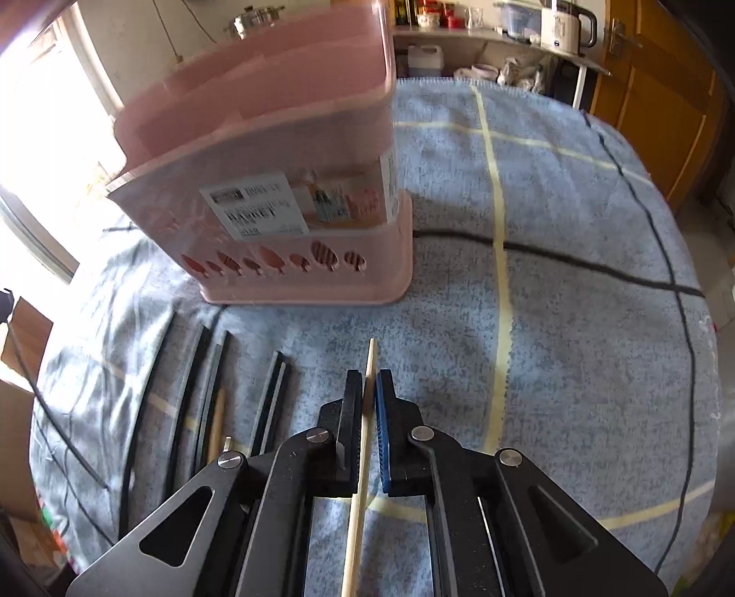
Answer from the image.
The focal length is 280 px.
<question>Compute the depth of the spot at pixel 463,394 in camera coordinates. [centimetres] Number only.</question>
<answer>12.1</answer>
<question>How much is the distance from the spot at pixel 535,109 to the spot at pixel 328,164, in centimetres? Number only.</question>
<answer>34.9</answer>
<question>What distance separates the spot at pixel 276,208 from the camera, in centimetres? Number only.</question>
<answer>10.1</answer>
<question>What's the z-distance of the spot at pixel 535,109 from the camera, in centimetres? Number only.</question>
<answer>24.3</answer>
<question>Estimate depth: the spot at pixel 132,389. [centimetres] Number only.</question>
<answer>15.2</answer>
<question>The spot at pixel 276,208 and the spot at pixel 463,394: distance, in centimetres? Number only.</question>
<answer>11.4</answer>
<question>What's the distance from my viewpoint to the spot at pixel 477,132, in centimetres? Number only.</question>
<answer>22.2</answer>
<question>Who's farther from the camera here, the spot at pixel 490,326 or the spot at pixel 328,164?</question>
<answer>spot at pixel 490,326</answer>
